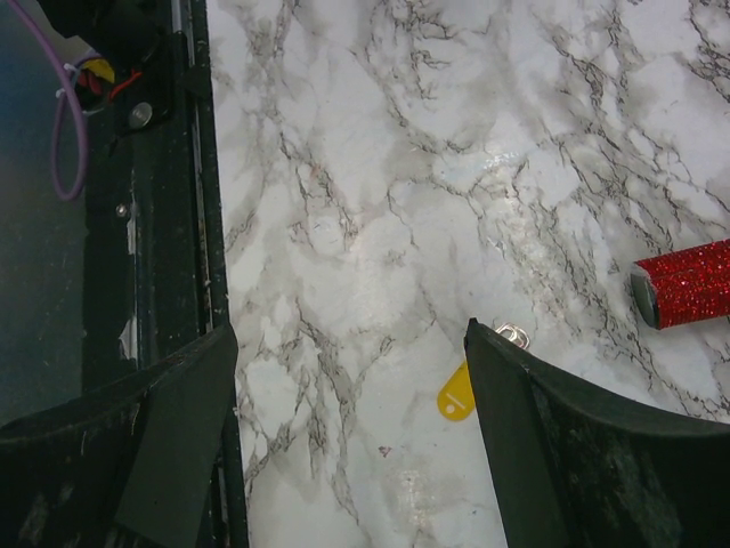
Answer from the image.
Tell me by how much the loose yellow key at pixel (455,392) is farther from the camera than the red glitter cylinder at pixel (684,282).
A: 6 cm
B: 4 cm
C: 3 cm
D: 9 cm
A: 6 cm
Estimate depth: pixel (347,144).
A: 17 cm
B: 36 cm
B: 36 cm
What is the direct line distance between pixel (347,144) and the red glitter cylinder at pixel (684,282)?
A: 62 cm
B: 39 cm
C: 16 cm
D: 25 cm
D: 25 cm
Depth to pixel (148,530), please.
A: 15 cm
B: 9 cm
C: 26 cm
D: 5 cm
B: 9 cm
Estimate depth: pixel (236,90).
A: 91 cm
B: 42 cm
B: 42 cm
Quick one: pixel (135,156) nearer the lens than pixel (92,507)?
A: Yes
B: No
B: No
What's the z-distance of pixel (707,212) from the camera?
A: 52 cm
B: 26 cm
B: 26 cm
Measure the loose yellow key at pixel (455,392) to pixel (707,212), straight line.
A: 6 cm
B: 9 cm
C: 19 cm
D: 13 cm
C: 19 cm
